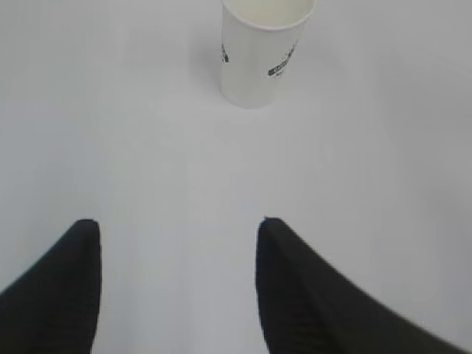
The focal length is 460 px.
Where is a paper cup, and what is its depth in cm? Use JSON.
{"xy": [264, 39], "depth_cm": 39.7}
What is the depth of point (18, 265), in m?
0.368
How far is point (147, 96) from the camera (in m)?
0.490
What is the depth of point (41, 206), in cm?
40.2
